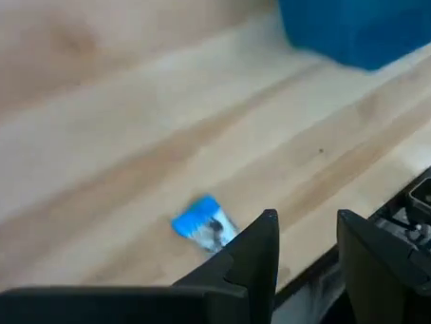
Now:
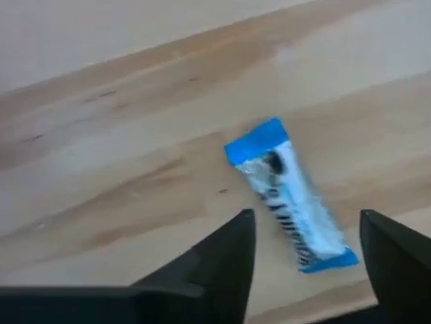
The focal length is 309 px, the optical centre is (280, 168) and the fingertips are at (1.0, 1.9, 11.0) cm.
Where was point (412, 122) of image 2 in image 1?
[288, 168]
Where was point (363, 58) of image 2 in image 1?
[254, 139]
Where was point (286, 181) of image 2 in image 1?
[224, 234]
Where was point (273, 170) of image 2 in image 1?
[214, 230]
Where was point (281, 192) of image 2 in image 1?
[223, 243]
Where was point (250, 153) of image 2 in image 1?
[195, 224]
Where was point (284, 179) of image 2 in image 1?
[222, 233]
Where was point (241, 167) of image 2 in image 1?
[191, 235]
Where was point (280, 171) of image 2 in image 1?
[219, 229]
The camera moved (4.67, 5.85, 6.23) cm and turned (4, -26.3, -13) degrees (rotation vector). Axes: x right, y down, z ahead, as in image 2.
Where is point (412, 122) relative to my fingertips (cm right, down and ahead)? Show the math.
Match in image 1: (288, 168)
Lens distortion: small
Without the rotation = (288, 168) rotated by (-4, 26.3, 13) degrees = (439, 211)
Disparity in y = 211 - 122 = 89 px
Pixels from centre = 211 - 168 = 43 px
Depth = (focal length * move down - pixels from centre * move ahead) / disparity = (309 * 5.85 - 43 * 6.23) / 89 = (1807.65 - 267.89) / 89 = 1539.76 / 89 = 17.3 cm
Right of the camera = (x - centre x) * depth / focal length = (412 - 280) * 17.3 / 309 = 7.4 cm
Down from the camera = (y - centre y) * depth / focal length = (122 - 168) * 17.3 / 309 = -2.6 cm
Offset = (right, down, depth) - fingertips = (7.4, -2.6, 17.3) - (1.0, 1.9, 11.0) = (6.4, -4.5, 6.3) cm
Would the fingertips close on that exact spot? no
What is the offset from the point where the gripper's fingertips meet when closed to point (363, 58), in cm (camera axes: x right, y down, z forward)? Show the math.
Match in image 1: (254, 139)
Lens distortion: small
Without the rotation = (254, 139) rotated by (-4, 26.3, 13) degrees = (406, 171)
Disparity in y = 171 - 58 = 113 px
Pixels from centre = 171 - 168 = 3 px
Depth = (focal length * move down - pixels from centre * move ahead) / disparity = (309 * 5.85 - 3 * 6.23) / 113 = (1807.65 - 18.69) / 113 = 1788.96 / 113 = 15.8 cm
Right of the camera = (x - centre x) * depth / focal length = (363 - 280) * 15.8 / 309 = 4.2 cm
Down from the camera = (y - centre y) * depth / focal length = (58 - 168) * 15.8 / 309 = -5.6 cm
Offset = (right, down, depth) - fingertips = (4.2, -5.6, 15.8) - (1.0, 1.9, 11.0) = (3.2, -7.5, 4.8) cm
Would the fingertips close on that exact spot? no
